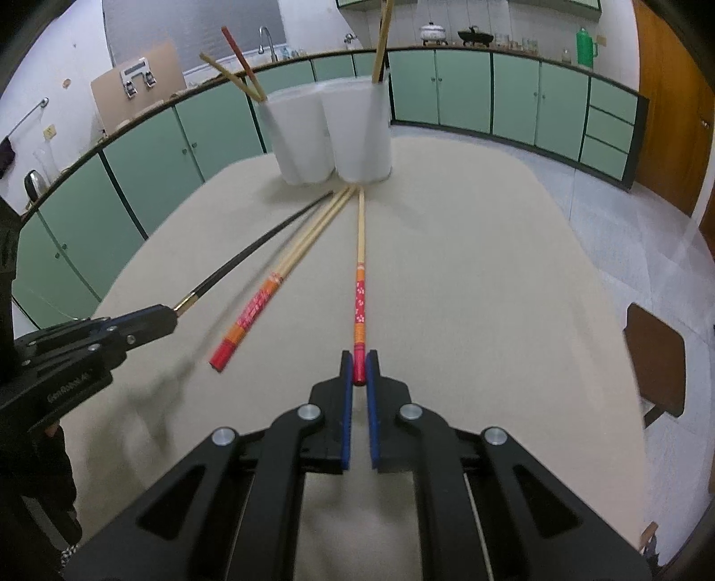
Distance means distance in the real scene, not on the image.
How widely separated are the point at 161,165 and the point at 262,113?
4.160ft

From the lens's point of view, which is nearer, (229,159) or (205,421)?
(205,421)

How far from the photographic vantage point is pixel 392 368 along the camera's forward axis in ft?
0.508

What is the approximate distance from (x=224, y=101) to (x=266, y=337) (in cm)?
156.6

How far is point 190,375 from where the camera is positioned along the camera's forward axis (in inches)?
6.61

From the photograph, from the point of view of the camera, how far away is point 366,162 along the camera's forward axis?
0.960 ft

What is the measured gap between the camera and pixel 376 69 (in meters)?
0.200

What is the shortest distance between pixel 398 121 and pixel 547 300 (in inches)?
101.50

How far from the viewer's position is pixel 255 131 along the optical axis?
4.416 feet

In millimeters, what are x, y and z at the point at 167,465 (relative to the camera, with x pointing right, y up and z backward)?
(-126, -114, -121)

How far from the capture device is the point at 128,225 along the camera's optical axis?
101.0 centimetres

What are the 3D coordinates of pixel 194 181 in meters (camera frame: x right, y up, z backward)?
(-0.898, 0.611, -1.218)

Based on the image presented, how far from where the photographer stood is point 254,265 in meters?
0.238

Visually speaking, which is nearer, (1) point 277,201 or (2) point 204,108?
(1) point 277,201

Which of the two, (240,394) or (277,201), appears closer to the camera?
(240,394)

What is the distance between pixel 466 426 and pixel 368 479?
0.189ft

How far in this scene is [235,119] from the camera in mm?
1206
